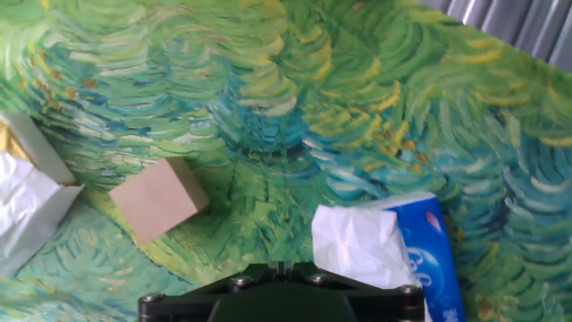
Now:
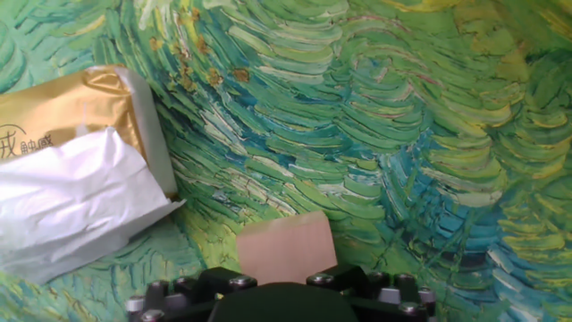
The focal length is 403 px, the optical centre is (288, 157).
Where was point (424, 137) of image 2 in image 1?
[231, 80]
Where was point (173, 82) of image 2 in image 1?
[45, 107]
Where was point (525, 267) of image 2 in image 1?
[330, 142]
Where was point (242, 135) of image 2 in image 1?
[106, 125]
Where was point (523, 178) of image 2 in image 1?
[307, 82]
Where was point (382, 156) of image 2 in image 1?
[209, 104]
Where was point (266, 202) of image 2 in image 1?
[142, 165]
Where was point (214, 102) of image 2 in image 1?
[79, 110]
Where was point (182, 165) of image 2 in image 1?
[73, 162]
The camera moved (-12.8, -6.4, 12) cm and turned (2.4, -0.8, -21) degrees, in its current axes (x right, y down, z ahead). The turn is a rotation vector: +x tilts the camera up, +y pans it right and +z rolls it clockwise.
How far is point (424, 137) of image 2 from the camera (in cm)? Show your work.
Match in image 1: (231, 80)
Lens distortion: small
Without the rotation = (231, 80) rotated by (-2.4, 0.8, 21) degrees = (265, 83)
Shift in x = 265 - 424 = -159 px
Pixels from centre = 265 - 288 = -23 px
Depth = (focal length × move right - pixels from centre × move ahead) / shift = (403 × (-12.8) - (-23) × 12) / (-159) = (-5158.4 - (-276)) / (-159) = -4882.4 / (-159) = 30.7 cm
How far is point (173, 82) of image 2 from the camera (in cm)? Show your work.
Match in image 1: (45, 107)
Lens distortion: small
Without the rotation = (45, 107) rotated by (-2.4, 0.8, 21) degrees = (85, 43)
Shift in x = 85 - 173 = -88 px
Pixels from centre = 85 - 288 = -203 px
Depth = (focal length × move right - pixels from centre × move ahead) / shift = (403 × (-12.8) - (-203) × 12) / (-88) = (-5158.4 - (-2436)) / (-88) = -2722.4 / (-88) = 30.9 cm
